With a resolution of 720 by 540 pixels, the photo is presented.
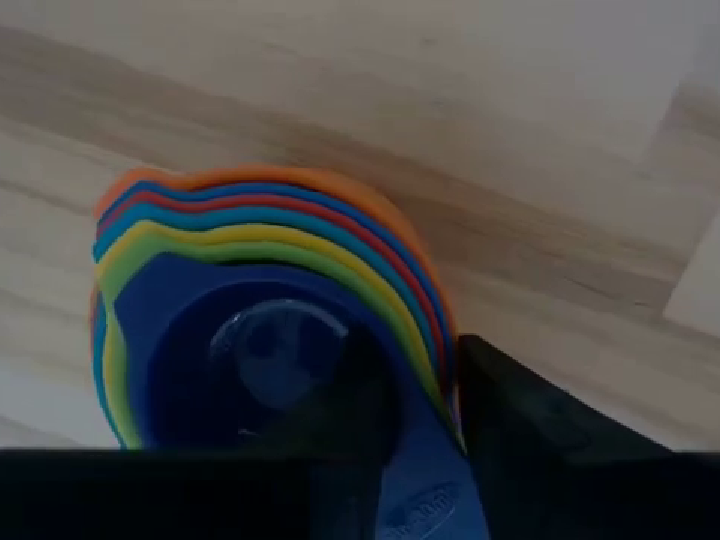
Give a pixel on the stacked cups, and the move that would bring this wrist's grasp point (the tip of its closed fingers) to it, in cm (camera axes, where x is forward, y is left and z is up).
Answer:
(264, 321), offset (-0.1, 3.7, 0.9)

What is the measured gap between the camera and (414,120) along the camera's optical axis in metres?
0.140

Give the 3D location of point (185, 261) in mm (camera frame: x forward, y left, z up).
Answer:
(99, 35, 2)

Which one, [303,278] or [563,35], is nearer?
[303,278]

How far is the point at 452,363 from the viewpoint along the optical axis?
103 mm

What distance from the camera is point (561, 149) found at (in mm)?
136

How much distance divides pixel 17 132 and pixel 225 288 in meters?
0.112

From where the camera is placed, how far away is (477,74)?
0.441 ft

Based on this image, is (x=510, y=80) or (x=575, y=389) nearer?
(x=510, y=80)

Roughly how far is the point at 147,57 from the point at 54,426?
0.143 metres

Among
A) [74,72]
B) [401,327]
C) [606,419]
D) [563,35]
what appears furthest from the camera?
[74,72]

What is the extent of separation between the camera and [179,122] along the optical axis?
0.151m

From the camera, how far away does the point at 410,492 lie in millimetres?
99

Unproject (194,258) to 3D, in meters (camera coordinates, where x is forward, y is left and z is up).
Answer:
(0.099, 0.033, 0.002)

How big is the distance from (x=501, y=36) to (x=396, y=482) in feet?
0.381

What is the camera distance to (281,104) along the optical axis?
0.145 meters

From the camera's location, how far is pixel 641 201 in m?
0.137

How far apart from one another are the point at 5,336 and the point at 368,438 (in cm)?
17.7
